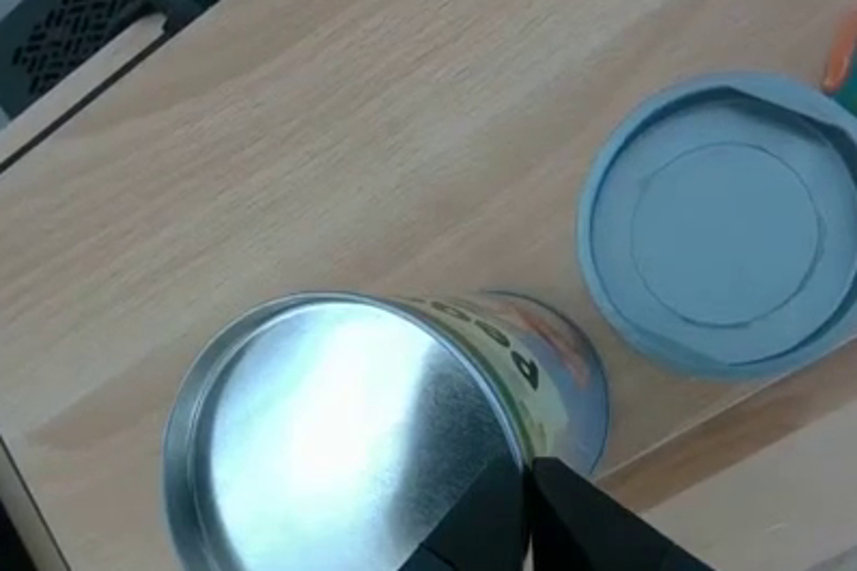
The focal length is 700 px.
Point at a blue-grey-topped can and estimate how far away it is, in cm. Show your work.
Position in the image: (737, 212)
Edges: (737, 74), (737, 375)
Size in pixels = 375 - 74 = 301 px
Actual size ~ 6.4 cm
Distance from the camera = focal length * actual size / size in pixels = 700 * 6.4 / 301 = 14.9 cm
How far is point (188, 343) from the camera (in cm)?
23.9
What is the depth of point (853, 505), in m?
0.238
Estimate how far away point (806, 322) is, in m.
0.149
